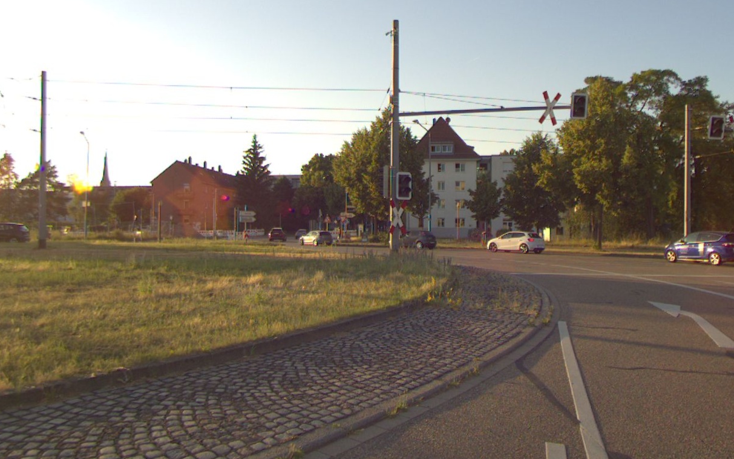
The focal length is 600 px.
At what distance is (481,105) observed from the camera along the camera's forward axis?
22964 mm

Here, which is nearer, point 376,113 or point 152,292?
point 152,292

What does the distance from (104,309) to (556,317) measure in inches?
257

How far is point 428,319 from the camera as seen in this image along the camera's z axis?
26.9 feet

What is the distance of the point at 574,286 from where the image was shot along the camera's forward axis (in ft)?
43.9

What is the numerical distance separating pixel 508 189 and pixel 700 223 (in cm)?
1700

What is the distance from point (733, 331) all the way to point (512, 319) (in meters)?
2.99

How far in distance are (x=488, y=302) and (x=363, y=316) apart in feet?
8.72

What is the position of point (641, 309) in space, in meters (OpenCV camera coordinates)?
(4.64, 1.30, 10.12)

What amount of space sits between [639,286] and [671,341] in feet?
22.8

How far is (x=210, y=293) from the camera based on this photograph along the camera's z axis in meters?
9.67

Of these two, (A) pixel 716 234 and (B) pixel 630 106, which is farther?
(B) pixel 630 106

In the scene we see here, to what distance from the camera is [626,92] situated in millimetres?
44137

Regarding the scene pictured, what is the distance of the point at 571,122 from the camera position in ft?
136

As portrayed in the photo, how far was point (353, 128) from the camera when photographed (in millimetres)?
65703

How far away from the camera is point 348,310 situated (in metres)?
8.14

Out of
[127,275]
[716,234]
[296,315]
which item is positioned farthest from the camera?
[716,234]

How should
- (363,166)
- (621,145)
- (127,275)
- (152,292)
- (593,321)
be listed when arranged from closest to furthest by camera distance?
(593,321) < (152,292) < (127,275) < (621,145) < (363,166)

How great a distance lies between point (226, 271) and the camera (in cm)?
1266

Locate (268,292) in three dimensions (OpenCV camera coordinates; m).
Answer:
(-1.64, 1.01, 9.96)

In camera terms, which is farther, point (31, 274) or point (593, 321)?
point (31, 274)

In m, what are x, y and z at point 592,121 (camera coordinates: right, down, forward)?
(15.00, -6.92, 39.60)

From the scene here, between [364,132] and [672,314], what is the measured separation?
45761 mm
